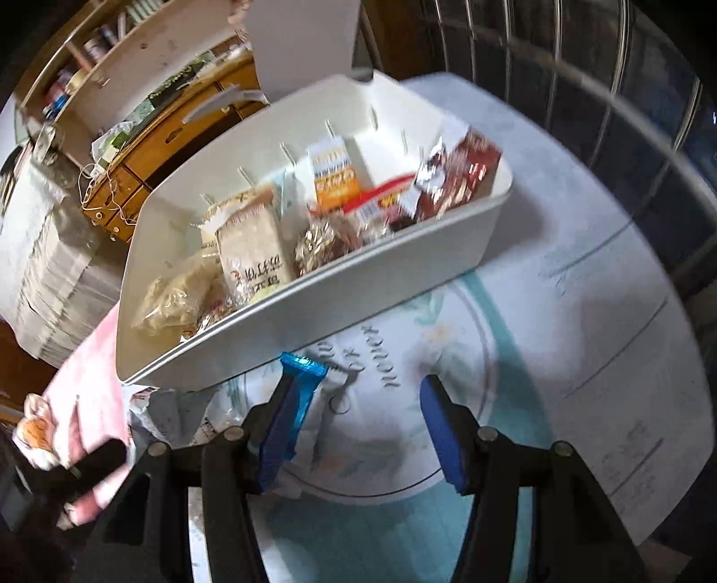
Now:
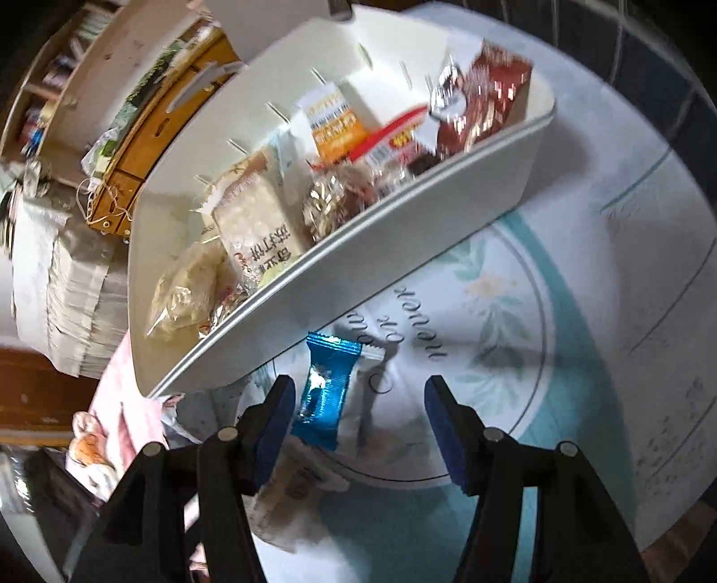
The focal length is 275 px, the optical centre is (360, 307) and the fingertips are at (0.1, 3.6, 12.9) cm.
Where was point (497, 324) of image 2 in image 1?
[446, 364]
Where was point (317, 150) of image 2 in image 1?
[315, 197]
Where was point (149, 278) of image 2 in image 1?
[144, 276]
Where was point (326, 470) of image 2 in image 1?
[281, 477]
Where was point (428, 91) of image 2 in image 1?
[419, 161]
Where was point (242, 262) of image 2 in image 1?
[237, 279]
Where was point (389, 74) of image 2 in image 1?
[390, 138]
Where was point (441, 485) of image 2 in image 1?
[387, 502]
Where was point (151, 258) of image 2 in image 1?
[148, 259]
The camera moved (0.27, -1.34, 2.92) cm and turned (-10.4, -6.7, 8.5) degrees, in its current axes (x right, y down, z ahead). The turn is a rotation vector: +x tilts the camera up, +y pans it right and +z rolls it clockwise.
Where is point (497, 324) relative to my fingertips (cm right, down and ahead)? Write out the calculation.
Match in image 1: (446, 364)
Lens distortion: small
Without the rotation = (446, 364) rotated by (10.4, 6.7, -8.5) degrees = (485, 299)
Parallax in y = 299 - 324 = -25 px
Pixels from centre = 299 - 307 = -8 px
Depth = (focal length × move down - pixels from centre × move ahead) / parallax = (275 × (-1.34) - (-8) × 2.92) / (-25) = (-368.5 - (-23.36)) / (-25) = -345.14 / (-25) = 13.8 cm
Right of the camera ≈ 7.5 cm
Down from the camera ≈ 0.9 cm
Offset = (right, down, depth) - fingertips = (7.5, 0.9, 13.8) - (0.1, 3.6, 12.9) = (7.4, -2.7, 0.9) cm
Between the fingers? no
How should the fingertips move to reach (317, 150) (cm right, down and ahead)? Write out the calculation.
Match in image 1: (315, 197)
Lens distortion: too large to triangulate
Depth ≈ 21.0 cm
Right of the camera ≈ -3.8 cm
Down from the camera ≈ -13.6 cm
Offset = (right, down, depth) - fingertips = (-3.8, -13.6, 21.0) - (0.1, 3.6, 12.9) = (-3.9, -17.2, 8.1) cm
Between the fingers? no
